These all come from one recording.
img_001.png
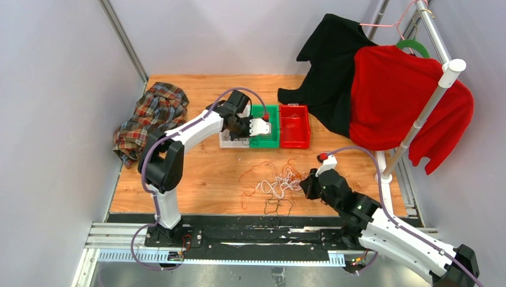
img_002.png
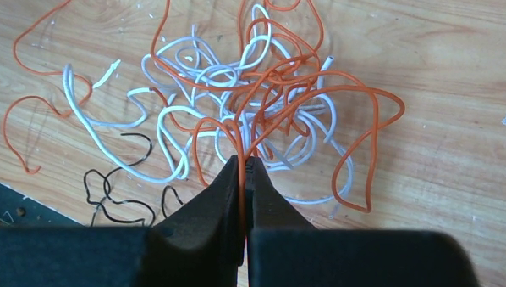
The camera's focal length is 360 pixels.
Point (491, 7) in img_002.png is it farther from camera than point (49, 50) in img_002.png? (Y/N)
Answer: N
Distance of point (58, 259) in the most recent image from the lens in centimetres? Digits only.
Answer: 3.3
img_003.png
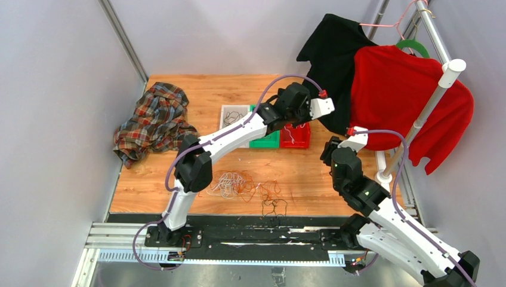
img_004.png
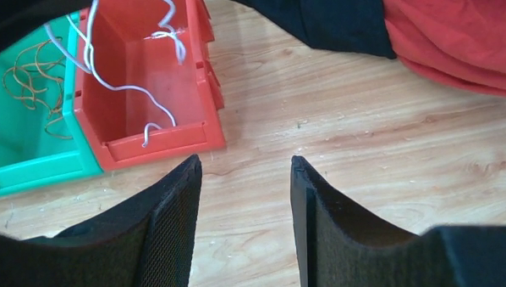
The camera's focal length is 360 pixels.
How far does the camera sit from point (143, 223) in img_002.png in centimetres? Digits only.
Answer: 25.4
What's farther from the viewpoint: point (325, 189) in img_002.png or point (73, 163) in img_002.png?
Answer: point (73, 163) in img_002.png
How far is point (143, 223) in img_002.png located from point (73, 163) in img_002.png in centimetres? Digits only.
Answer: 7.6
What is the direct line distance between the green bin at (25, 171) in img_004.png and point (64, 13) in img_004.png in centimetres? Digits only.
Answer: 21.1
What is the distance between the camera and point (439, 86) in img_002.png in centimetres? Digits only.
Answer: 18.9
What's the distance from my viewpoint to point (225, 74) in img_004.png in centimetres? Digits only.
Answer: 39.8
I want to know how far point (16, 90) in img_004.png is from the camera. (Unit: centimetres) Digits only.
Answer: 40.6
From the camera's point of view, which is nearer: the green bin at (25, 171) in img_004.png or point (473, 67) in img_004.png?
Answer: point (473, 67) in img_004.png
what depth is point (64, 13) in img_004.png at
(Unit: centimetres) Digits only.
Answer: 20.0
